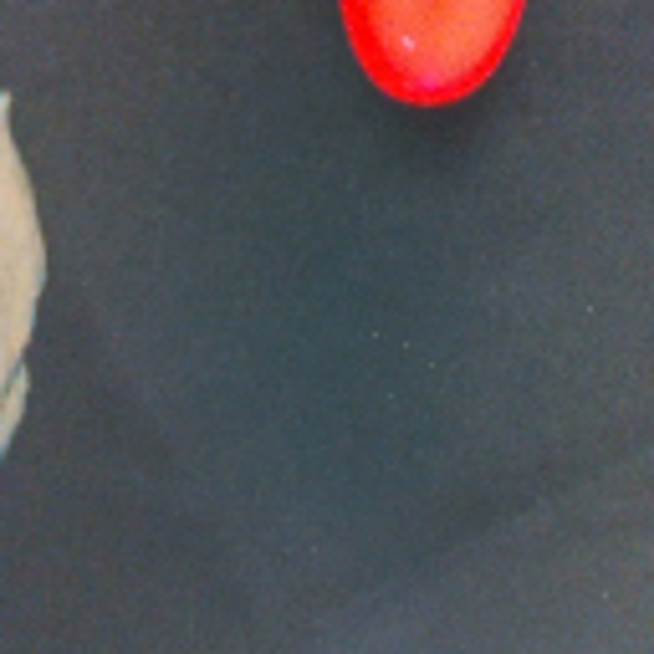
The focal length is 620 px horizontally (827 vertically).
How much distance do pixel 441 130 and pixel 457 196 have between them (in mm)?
16

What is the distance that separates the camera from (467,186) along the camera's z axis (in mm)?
194

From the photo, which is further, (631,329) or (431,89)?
(631,329)

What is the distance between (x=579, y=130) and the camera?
0.19m

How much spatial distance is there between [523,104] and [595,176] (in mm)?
29

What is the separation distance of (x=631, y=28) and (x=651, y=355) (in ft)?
0.27

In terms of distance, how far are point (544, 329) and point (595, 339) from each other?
1.7cm

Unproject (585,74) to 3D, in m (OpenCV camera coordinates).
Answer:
(0.075, -0.056, 0.182)

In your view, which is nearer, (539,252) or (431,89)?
(431,89)

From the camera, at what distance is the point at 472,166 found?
7.54 inches

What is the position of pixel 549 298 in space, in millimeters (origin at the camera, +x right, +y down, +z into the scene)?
(73, -8, 206)

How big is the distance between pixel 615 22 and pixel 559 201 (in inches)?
1.59

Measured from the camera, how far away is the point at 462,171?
0.19m

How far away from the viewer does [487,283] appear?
0.673 feet

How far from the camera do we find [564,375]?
0.22 metres

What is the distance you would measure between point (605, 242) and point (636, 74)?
0.04m

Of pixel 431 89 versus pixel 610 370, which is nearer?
pixel 431 89

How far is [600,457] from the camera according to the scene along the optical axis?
0.745ft

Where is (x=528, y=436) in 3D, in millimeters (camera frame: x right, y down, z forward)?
(73, 28, 225)

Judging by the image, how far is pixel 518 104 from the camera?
0.19m

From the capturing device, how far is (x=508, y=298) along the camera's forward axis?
8.14 inches
